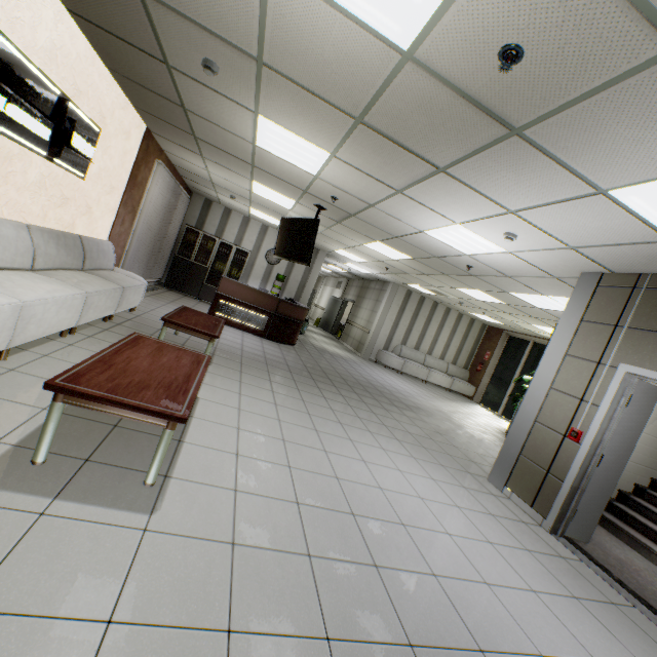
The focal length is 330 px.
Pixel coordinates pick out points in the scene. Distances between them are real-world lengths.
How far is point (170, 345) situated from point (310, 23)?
117 inches

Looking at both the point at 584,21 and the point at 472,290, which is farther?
the point at 472,290

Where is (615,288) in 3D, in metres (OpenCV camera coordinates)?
(3.65, -0.50, 4.18)

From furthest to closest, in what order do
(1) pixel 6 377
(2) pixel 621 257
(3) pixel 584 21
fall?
(2) pixel 621 257, (1) pixel 6 377, (3) pixel 584 21

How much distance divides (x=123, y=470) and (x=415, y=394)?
860 cm

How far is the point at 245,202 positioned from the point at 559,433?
8.71 m

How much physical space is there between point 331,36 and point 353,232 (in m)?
5.35

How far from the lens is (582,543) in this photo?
3.98 meters

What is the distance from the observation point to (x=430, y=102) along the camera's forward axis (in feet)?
8.38

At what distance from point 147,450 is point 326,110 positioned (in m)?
3.43

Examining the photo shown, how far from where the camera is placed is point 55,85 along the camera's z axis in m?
3.47

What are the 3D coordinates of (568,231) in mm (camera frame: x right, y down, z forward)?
(2681, -1085, 3674)

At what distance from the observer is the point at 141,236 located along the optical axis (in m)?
7.47

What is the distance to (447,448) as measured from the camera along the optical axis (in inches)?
223

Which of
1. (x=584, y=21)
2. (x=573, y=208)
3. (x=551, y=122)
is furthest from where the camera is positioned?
(x=573, y=208)

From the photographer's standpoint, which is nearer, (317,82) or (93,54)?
(317,82)

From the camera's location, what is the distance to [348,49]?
7.76ft

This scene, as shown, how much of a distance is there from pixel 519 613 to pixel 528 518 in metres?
2.06

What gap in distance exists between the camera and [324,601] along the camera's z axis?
1.84 metres

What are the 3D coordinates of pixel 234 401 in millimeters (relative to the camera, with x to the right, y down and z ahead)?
(-1153, 901, 4031)

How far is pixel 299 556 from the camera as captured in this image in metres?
2.07

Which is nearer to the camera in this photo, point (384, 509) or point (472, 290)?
point (384, 509)

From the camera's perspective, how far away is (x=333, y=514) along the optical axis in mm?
2621
